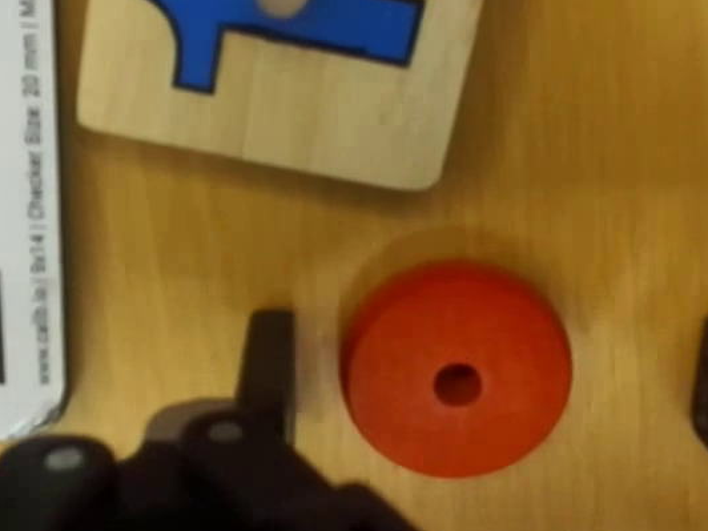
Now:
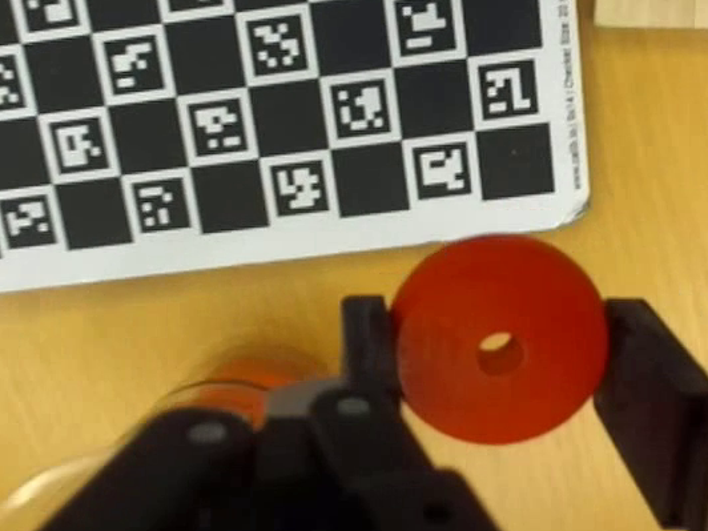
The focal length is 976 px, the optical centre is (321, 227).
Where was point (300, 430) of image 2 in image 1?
on the gripper
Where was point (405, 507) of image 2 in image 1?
on the gripper
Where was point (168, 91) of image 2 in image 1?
out of view
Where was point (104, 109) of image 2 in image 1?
out of view
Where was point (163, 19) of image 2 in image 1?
out of view
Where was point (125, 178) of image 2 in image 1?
out of view
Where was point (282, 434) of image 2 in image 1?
on the gripper
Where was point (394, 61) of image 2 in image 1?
out of view
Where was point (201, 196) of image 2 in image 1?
out of view
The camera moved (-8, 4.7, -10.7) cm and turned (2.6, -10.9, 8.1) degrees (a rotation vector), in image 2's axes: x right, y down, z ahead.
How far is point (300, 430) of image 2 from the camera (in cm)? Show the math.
Match in image 1: it moves with the camera, so can't triangulate
Estimated depth ≈ 12.8 cm
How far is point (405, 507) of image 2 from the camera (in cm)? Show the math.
Match in image 1: it moves with the camera, so can't triangulate
Estimated depth ≈ 9.8 cm
